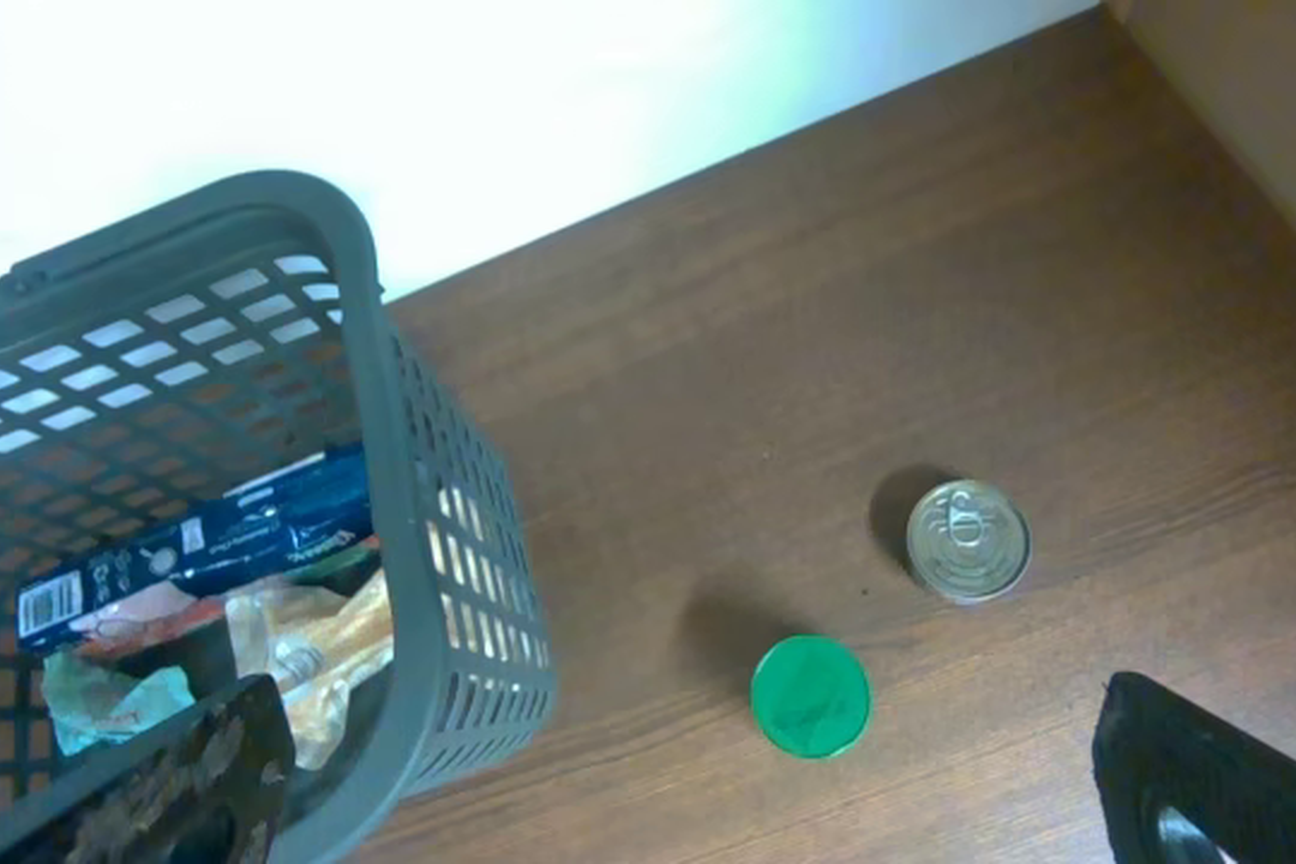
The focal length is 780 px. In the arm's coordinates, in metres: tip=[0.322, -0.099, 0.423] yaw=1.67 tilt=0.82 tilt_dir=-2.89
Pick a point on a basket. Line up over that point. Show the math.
Basket: at (181, 351)
Where the gripper would land: (803, 736)
Offset right in the image ≈ -0.331 m
Offset up in the image ≈ 0.196 m
Image right, in the arm's axes = (cos(yaw), sin(yaw)) = (cos(1.67), sin(1.67)) = (-0.099, 0.995)
Image up, in the arm's axes = (-sin(yaw), cos(yaw)) = (-0.995, -0.099)
Move = offset right × image right + offset up × image up = -0.331 × (-0.099, 0.995) + 0.196 × (-0.995, -0.099) = (-0.162, -0.349) m
Target = tip + move = (0.322, -0.099) + (-0.162, -0.349) = (0.160, -0.448) m
Length of the move = √((-0.162)² + (-0.349)²) = 0.385 m
Lined up before the move (within 0.02 m)? 0.385 ≥ 0.02, so no
